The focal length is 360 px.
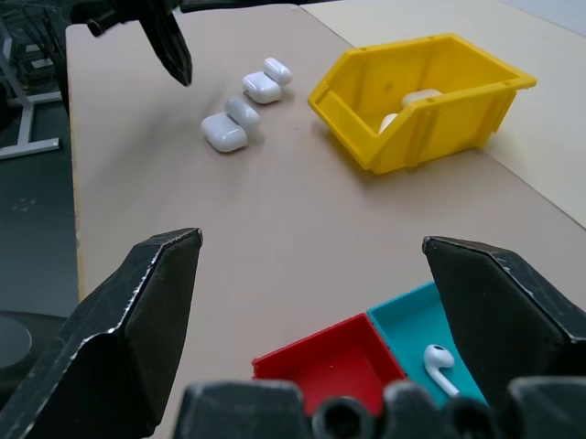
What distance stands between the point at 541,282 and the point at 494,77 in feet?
1.12

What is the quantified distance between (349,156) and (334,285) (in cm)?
15.1

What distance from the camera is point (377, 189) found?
326 millimetres

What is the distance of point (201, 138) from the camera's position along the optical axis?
378mm

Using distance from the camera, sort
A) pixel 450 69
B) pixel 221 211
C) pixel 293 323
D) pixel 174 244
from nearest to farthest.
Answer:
pixel 174 244 → pixel 293 323 → pixel 221 211 → pixel 450 69

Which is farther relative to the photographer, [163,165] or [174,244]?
[163,165]

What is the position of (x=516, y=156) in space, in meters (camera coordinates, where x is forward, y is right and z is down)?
(0.359, 0.229, -0.062)

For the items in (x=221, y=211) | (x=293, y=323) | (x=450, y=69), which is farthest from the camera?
(x=450, y=69)

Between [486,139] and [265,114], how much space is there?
0.759ft

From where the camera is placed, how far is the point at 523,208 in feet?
1.03

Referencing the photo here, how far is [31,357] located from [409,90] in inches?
18.46

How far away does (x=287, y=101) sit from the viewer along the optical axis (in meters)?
0.43

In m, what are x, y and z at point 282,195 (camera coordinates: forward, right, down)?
(0.320, -0.005, -0.021)

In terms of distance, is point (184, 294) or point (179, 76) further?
point (179, 76)

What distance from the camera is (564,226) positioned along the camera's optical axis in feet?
0.98

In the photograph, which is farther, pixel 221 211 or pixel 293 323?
pixel 221 211

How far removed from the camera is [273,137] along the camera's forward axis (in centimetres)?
38.1

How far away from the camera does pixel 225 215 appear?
0.994ft

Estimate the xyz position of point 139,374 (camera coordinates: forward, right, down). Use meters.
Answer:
(0.060, -0.025, 0.026)

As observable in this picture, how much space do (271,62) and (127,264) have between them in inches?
15.70

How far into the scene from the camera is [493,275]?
0.235ft

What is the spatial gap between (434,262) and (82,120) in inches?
16.50

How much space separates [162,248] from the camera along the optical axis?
0.249 ft
